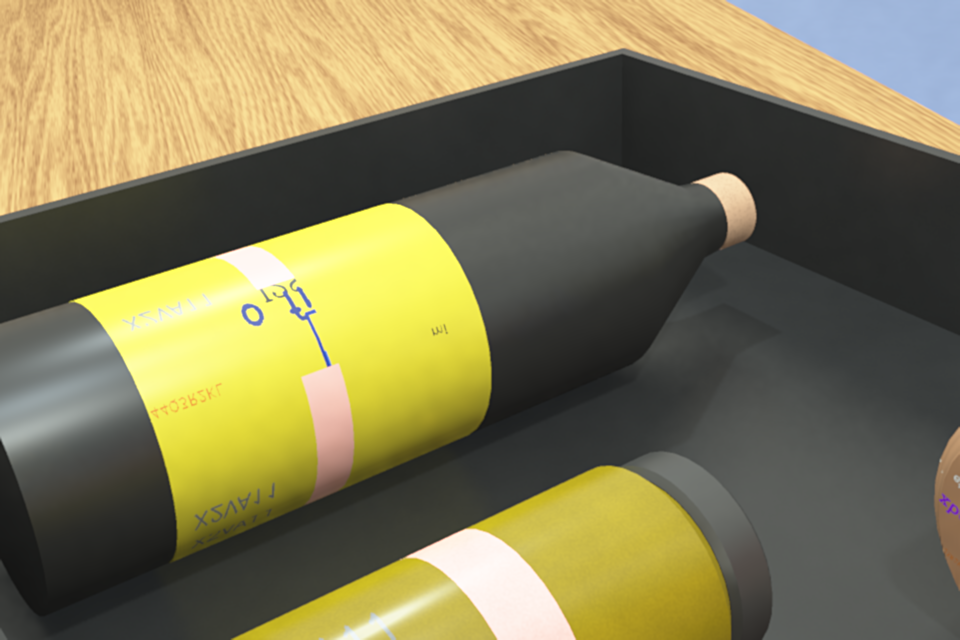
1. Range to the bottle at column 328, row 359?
approx. 16.1 inches
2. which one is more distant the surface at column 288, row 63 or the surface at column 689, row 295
the surface at column 288, row 63
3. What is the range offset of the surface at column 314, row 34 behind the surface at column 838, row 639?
approx. 23.5 inches
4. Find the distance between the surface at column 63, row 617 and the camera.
approx. 16.1 inches
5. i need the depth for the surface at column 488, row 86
approx. 24.4 inches
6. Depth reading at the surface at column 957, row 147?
approx. 28.7 inches
